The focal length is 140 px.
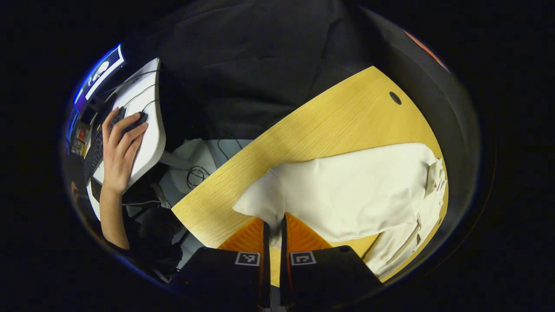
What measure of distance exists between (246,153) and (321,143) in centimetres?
11.6

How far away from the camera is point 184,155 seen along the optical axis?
1.076 metres

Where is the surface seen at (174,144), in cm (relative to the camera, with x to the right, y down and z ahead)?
(-95.0, -15.6, 104.4)

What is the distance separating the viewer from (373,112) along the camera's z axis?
0.242m

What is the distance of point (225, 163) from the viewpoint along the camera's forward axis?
189mm

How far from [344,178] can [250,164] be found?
14.5cm

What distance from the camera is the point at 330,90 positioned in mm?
239

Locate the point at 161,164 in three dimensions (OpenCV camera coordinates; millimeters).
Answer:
(-1115, 63, 1001)

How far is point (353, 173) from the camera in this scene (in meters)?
0.199

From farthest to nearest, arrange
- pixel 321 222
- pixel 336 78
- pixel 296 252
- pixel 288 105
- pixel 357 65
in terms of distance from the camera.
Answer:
pixel 288 105 > pixel 336 78 > pixel 357 65 > pixel 321 222 > pixel 296 252

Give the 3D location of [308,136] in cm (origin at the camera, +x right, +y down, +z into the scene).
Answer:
(5.1, -4.1, 21.0)

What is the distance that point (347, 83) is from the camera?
0.255 m

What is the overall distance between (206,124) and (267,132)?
0.942 metres

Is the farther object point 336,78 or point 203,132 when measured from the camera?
point 203,132

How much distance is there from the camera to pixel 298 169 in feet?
0.629

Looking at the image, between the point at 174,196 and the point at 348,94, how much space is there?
4.745 feet

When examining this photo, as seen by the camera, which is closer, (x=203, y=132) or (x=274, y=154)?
(x=274, y=154)

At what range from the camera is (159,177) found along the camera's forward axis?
3.254ft

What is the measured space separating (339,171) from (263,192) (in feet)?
0.399

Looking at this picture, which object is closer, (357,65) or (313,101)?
(313,101)

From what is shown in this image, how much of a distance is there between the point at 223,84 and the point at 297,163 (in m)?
0.670

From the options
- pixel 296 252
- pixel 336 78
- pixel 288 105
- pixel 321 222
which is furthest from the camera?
pixel 288 105

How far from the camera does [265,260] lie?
0.066m
